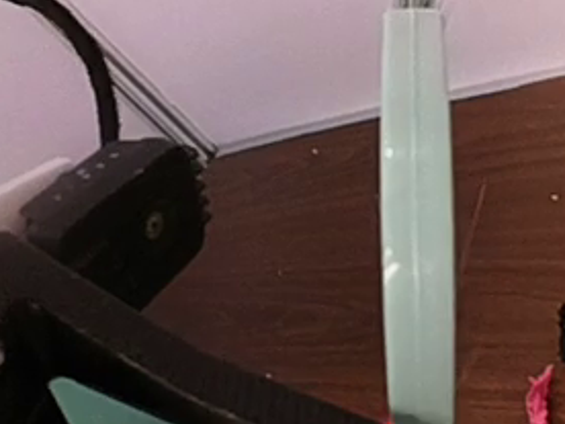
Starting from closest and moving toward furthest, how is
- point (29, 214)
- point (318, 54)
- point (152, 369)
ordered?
point (152, 369) → point (29, 214) → point (318, 54)

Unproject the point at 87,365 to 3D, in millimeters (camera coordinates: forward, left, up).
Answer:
(102, 30, -23)

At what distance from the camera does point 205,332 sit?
665mm

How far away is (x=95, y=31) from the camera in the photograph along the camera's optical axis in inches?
33.09

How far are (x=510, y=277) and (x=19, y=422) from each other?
16.03 inches

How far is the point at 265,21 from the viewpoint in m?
0.709

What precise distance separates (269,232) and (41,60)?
1.221ft

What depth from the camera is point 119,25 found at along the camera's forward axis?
2.667ft

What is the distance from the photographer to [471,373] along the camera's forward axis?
42.7 centimetres

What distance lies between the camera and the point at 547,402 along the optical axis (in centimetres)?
37.7

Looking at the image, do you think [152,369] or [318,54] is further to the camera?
[318,54]

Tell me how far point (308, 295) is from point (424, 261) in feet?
1.659

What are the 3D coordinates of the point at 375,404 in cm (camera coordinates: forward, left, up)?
(46.6, -6.3, -13.3)

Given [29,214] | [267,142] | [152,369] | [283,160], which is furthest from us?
[267,142]

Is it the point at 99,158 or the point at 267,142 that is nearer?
the point at 99,158

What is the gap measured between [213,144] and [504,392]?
0.601 m

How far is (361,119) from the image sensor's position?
2.402 feet

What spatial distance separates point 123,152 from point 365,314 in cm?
38.4

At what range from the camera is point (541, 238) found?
0.461 m

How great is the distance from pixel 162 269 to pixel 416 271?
10.5 centimetres

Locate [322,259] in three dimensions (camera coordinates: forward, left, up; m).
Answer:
(0.613, -0.035, -0.041)

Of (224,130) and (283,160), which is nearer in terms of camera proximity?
(283,160)

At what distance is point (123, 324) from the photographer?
0.339 ft
